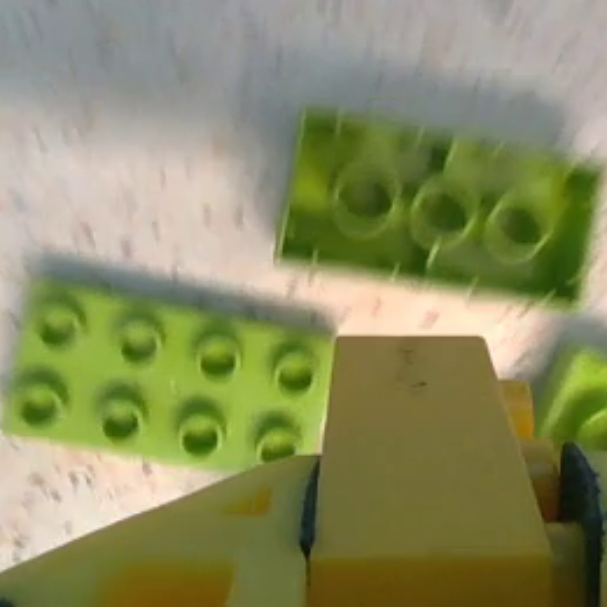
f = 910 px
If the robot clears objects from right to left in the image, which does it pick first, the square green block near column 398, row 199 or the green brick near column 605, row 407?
the green brick

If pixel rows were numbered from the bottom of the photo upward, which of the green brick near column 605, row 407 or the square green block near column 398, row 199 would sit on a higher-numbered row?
the square green block

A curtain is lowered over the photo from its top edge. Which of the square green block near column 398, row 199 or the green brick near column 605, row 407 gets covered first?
the square green block

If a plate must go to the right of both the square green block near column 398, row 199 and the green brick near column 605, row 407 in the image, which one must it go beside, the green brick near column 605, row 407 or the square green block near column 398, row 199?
the green brick

